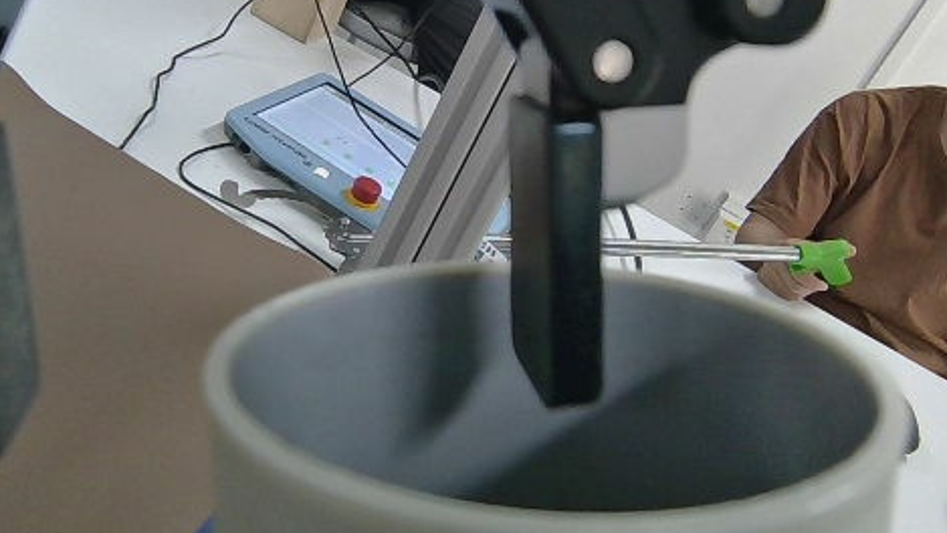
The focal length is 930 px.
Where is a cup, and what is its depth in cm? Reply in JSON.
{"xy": [408, 507], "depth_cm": 9.3}
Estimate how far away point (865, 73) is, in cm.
229.6
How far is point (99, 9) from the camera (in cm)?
111.2
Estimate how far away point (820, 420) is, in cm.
13.4
